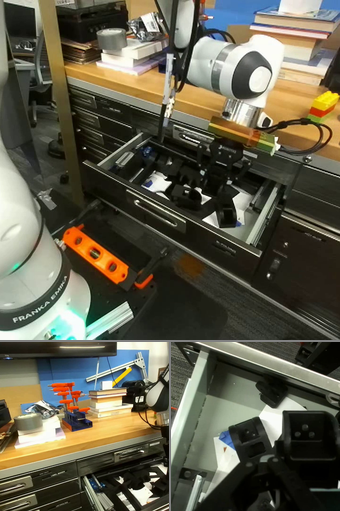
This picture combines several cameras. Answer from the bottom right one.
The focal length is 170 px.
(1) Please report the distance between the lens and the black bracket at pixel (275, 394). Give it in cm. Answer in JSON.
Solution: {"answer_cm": 26.3}
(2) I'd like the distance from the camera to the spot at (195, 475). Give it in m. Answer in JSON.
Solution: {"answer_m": 0.238}
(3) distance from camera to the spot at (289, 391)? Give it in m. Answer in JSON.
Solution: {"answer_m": 0.276}
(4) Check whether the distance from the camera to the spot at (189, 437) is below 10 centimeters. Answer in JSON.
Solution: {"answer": false}
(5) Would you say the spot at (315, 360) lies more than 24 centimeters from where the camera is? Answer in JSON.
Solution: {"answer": true}
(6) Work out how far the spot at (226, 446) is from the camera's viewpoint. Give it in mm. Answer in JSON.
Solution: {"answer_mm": 262}
